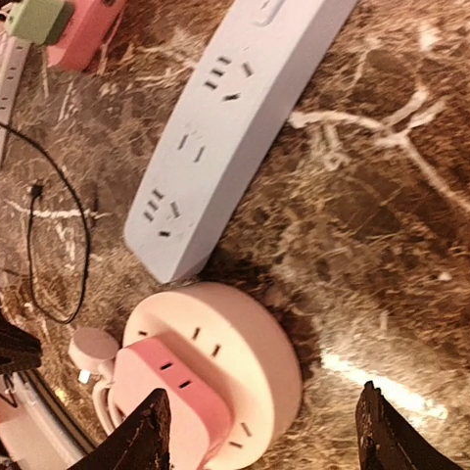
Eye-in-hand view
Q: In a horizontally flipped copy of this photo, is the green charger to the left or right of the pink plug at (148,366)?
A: right
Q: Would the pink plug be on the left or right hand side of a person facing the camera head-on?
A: right
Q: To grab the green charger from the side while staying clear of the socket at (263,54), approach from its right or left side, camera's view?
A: left
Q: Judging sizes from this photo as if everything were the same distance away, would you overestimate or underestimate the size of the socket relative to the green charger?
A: overestimate
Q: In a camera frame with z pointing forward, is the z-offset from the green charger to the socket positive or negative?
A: negative
